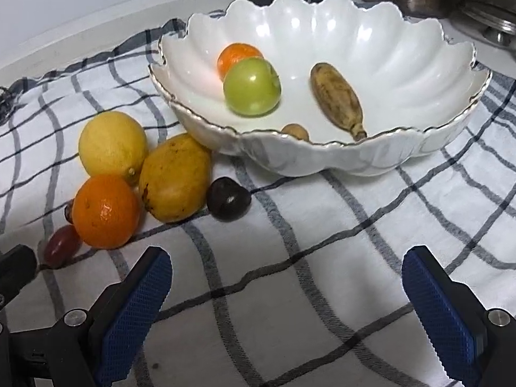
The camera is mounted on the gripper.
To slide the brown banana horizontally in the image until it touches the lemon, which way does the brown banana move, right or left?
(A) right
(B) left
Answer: B
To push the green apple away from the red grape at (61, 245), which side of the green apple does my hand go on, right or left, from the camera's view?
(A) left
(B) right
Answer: A
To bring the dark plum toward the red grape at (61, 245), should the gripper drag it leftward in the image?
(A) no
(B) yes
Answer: B
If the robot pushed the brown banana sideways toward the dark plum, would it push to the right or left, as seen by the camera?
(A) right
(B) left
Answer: B
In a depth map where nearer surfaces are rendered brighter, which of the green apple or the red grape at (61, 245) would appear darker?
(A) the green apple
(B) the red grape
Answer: A
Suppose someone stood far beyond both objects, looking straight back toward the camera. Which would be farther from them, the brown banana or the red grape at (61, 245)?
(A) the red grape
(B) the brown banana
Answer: A
